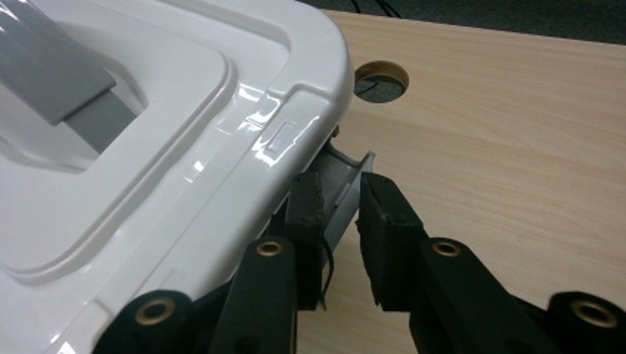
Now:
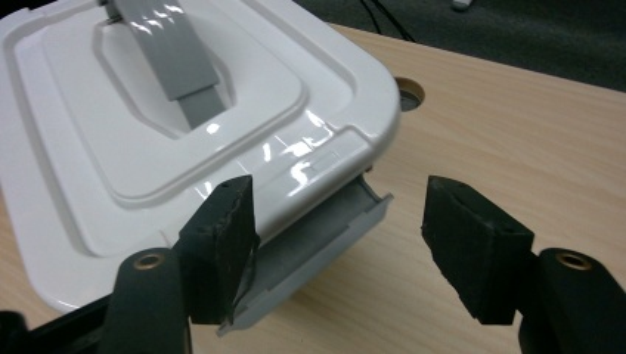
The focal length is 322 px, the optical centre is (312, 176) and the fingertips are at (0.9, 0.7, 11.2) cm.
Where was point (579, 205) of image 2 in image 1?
[606, 195]
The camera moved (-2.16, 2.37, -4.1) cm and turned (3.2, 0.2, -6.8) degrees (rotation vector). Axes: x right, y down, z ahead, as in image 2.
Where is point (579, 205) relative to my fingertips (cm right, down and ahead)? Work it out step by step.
In image 1: (606, 195)
Lens distortion: small
With the camera's turn undone = (606, 195) rotated by (-3.2, -0.2, 6.8) degrees = (601, 248)
Disparity in y = 248 - 205 = 43 px
Pixels from centre = 248 - 176 = 72 px
Depth = (focal length × move down - pixels from centre × move ahead) / disparity = (322 × 2.37 - 72 × (-4.1)) / 43 = (763.14 - (-295.2)) / 43 = 1058.34 / 43 = 24.6 cm
Right of the camera ≈ 20.6 cm
Down from the camera ≈ 2.3 cm
Offset = (right, down, depth) - fingertips = (20.6, 2.3, 24.6) - (0.9, 0.7, 11.2) = (19.7, 1.6, 13.4) cm
Between the fingers? no
